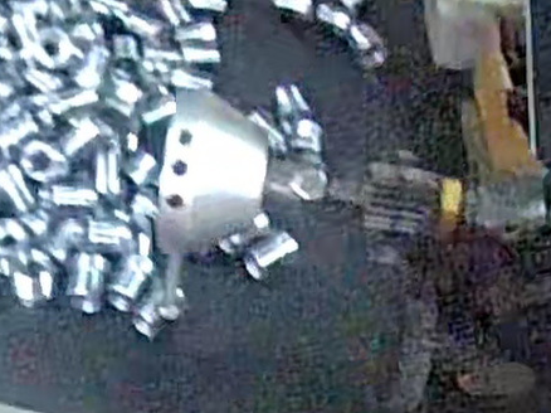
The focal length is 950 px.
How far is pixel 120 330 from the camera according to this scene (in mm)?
451

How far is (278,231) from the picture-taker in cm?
48.6

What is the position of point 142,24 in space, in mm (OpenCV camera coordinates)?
(-81, -110, 582)

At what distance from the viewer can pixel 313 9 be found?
62.1 centimetres

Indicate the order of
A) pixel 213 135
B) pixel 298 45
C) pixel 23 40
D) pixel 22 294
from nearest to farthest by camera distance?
pixel 213 135
pixel 22 294
pixel 23 40
pixel 298 45

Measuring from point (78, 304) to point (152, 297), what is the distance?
0.119 ft

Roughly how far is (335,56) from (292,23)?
0.037 m

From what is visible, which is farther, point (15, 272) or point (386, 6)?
point (386, 6)

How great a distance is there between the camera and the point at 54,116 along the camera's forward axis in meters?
0.474

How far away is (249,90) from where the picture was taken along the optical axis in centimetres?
56.4

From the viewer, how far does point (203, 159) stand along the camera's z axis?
0.291 meters

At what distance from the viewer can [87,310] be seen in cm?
45.1

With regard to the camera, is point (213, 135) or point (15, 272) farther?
point (15, 272)

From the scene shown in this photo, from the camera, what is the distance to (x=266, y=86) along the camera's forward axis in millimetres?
566

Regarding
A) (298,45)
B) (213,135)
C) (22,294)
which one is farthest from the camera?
(298,45)

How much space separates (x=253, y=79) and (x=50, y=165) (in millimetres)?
152

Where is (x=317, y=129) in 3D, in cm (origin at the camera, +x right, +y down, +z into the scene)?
(2.3, -4.3, 54.4)

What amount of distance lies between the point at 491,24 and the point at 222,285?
0.754ft

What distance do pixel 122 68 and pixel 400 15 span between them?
0.190m

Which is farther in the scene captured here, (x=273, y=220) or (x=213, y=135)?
(x=273, y=220)

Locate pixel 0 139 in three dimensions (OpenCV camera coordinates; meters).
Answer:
(-0.138, -0.034, 0.470)

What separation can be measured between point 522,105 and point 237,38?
17.5cm

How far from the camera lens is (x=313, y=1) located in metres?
0.624
